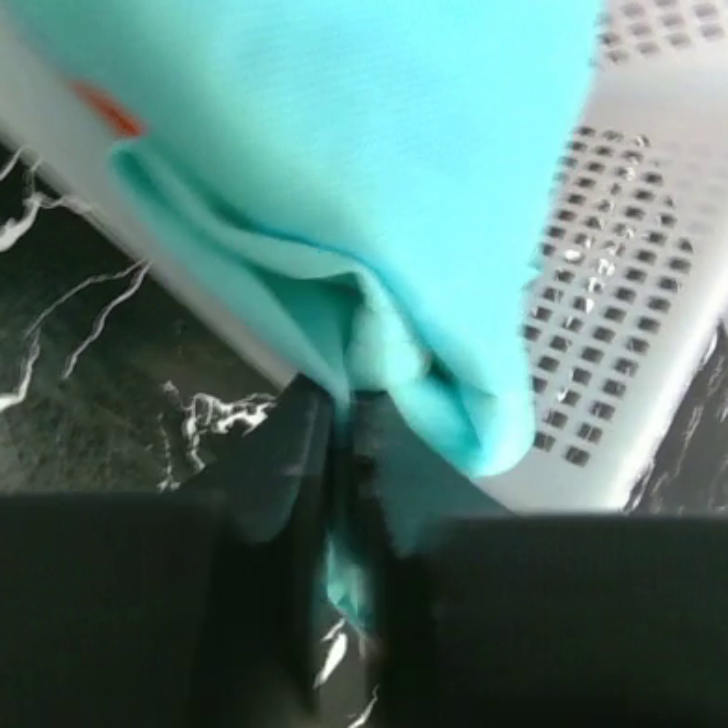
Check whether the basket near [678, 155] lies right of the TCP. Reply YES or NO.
YES
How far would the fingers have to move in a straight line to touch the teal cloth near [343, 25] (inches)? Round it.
Around 3 in to the teal cloth near [343, 25].
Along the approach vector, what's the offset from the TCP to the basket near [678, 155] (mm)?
176 mm more.
